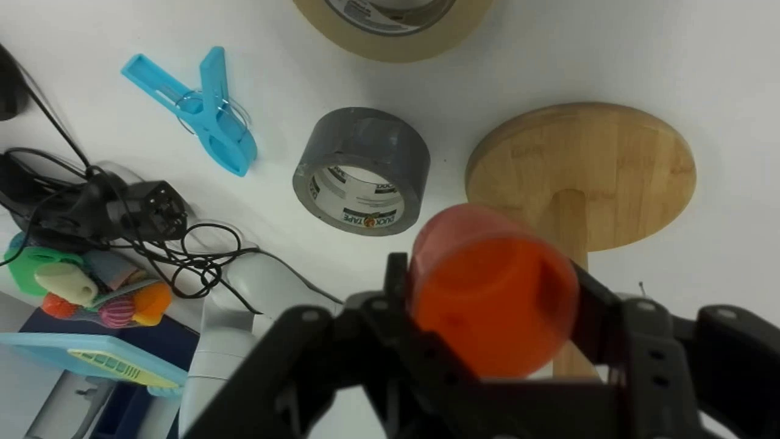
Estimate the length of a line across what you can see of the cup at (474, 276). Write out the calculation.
Physical span ≈ 6.2 cm
Edge pixels: (421, 231), (560, 349)
Span in the image = sqrt((560 - 421)^2 + (349 - 231)^2) = 182 px
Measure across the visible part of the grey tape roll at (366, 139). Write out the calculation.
Physical span ≈ 9.4 cm
Edge pixels: (305, 148), (423, 195)
Span in the image = sqrt((423 - 305)^2 + (195 - 148)^2) = 127 px
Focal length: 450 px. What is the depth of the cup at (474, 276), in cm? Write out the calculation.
Distance from the camera = focal length * physical span / span in the image = 450 * 6.2 / 182 = 15.3 cm
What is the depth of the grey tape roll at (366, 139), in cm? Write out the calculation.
Distance from the camera = focal length * physical span / span in the image = 450 * 9.4 / 127 = 33.3 cm
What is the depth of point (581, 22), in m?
0.249
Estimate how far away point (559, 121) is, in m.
0.285
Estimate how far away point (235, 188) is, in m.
0.457
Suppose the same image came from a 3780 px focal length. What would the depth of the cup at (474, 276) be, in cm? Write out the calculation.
Distance from the camera = focal length * physical span / span in the image = 3780 * 6.2 / 182 = 128.8 cm
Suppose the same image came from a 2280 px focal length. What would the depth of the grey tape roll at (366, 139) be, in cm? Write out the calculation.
Distance from the camera = focal length * physical span / span in the image = 2280 * 9.4 / 127 = 168.8 cm
